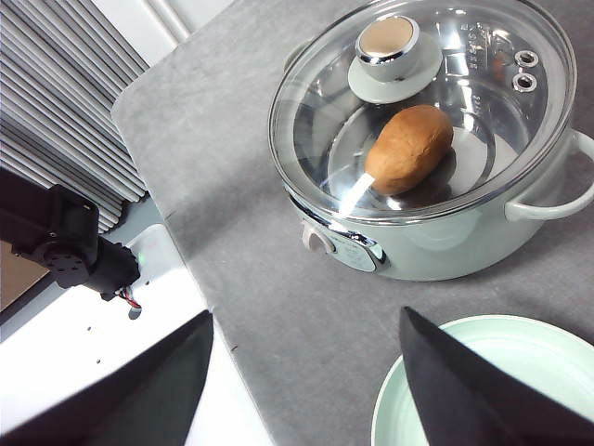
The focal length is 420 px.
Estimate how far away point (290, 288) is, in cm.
45.8
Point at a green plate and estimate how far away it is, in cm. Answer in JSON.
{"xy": [536, 352], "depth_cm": 33.7}
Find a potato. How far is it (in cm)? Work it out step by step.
Position in the image: (413, 141)
Opposite edges: (372, 184), (443, 112)
Size in the image = sqrt((443 - 372)^2 + (184 - 112)^2) = 101 px
Real size ≈ 8.9 cm
Depth = focal length * real size / size in the image = 420 * 8.9 / 101 = 37.0 cm
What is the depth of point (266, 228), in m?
0.507
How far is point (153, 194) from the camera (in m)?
0.609
